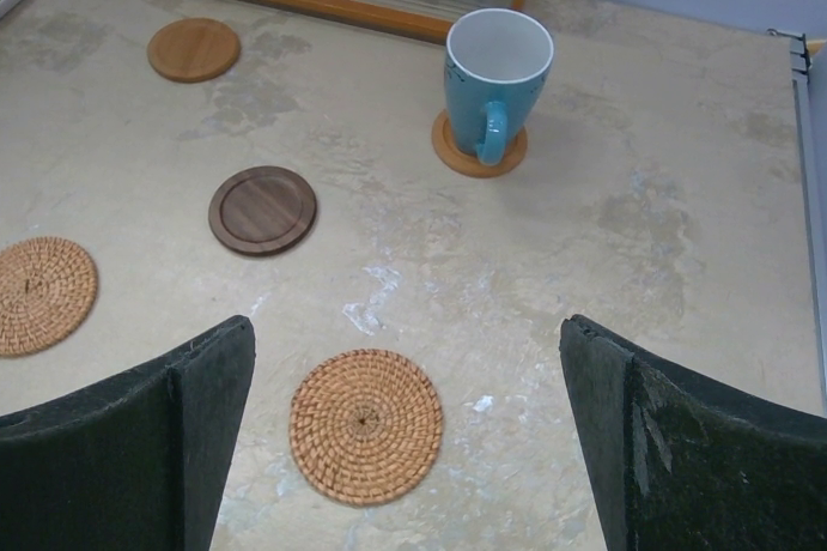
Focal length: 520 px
Q1. In this picture, how far from the camera is the blue mug at pixel column 499, row 47?
[A] 65.1cm
[B] 42.5cm
[C] 99.8cm
A1. [B] 42.5cm

Q2. right of the claw: the blue mug at pixel column 499, row 47?
[A] Yes
[B] No
A2. [A] Yes

Q3. Would the gripper still be short of the dark brown coaster at pixel column 263, row 206 after advancing 10cm in the direction it points?
[A] No
[B] Yes
A3. [B] Yes

Q4. Camera view: the dark brown coaster at pixel column 263, row 206 left or right of the gripper?
[A] right
[B] left
A4. [B] left

